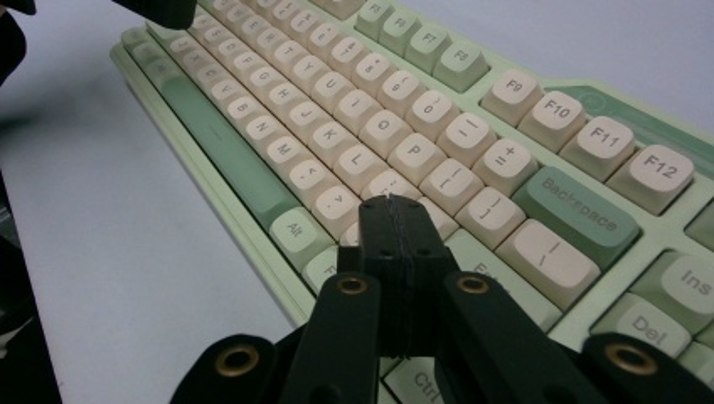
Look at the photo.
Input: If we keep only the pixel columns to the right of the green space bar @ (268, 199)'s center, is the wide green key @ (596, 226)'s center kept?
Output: yes
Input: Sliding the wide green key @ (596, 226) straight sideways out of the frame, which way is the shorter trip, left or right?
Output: right
